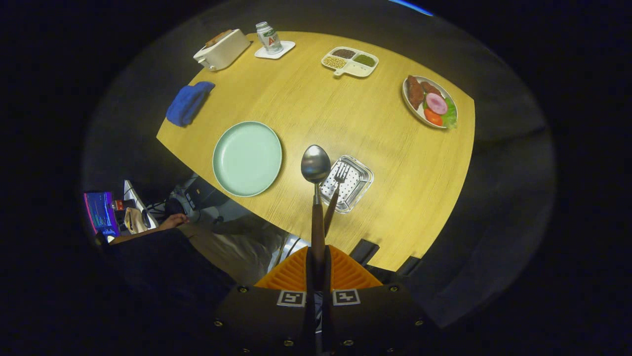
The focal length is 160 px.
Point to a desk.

(306, 107)

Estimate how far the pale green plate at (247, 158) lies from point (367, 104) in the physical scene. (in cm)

That's roughly 35.0 cm.

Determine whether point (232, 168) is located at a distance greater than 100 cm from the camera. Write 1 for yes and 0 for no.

0

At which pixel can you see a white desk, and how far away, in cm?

I'd need a view that shows the white desk, and this one doesn't.

